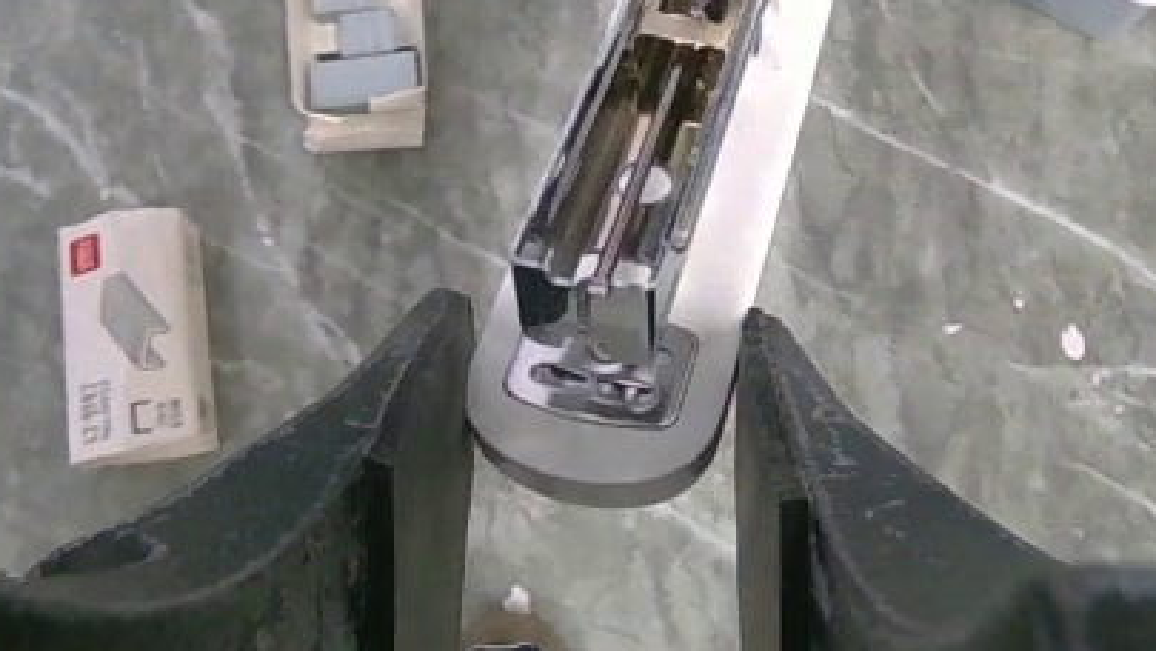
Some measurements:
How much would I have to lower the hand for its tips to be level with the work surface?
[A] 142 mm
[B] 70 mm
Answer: A
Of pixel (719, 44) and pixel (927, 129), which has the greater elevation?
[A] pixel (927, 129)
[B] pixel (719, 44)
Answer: B
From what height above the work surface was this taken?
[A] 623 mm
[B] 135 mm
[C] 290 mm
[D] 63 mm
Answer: C
